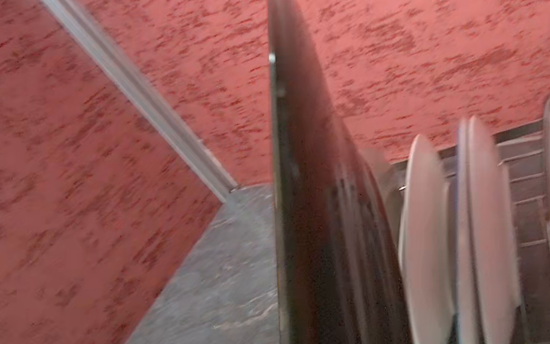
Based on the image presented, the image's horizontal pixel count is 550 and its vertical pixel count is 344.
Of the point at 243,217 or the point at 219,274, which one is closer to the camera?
the point at 219,274

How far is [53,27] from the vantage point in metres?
0.857

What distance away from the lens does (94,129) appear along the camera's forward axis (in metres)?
0.879

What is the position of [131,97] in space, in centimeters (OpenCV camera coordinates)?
(-27.0, -14.0, 92.9)

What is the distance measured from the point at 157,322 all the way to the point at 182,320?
6.6 cm

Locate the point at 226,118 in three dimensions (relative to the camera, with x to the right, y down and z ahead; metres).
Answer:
(-0.086, -0.100, 0.878)

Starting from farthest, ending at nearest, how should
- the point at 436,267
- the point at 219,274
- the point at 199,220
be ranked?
the point at 199,220 → the point at 219,274 → the point at 436,267

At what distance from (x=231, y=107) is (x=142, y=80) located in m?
0.195

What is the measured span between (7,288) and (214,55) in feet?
1.532

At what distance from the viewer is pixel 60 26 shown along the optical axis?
86.7 centimetres

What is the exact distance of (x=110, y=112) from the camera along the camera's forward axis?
904 mm

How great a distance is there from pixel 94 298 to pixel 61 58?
0.404 metres

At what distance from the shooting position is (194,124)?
945mm

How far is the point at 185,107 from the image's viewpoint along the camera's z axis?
919 millimetres

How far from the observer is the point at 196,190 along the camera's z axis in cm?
100.4

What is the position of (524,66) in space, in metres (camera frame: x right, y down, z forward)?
(0.329, -0.133, 0.480)

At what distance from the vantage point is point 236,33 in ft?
2.312

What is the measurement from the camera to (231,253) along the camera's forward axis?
31.55 inches

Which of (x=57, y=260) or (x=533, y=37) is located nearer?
(x=533, y=37)

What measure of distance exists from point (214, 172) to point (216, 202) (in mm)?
72

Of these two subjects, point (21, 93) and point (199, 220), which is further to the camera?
point (199, 220)

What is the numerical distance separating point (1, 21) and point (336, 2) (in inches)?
22.20

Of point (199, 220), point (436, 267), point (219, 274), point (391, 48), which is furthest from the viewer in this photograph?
point (199, 220)
